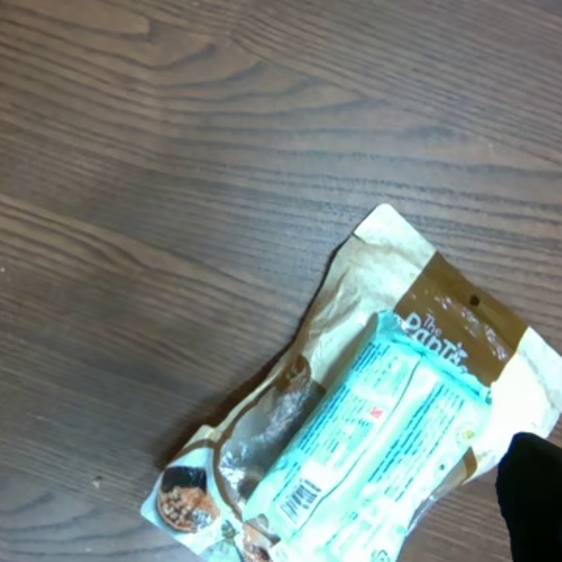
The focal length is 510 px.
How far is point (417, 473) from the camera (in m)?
0.249
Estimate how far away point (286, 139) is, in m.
0.295
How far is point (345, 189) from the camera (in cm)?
29.7
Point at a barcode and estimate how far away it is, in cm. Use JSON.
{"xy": [300, 501], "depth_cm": 25.5}
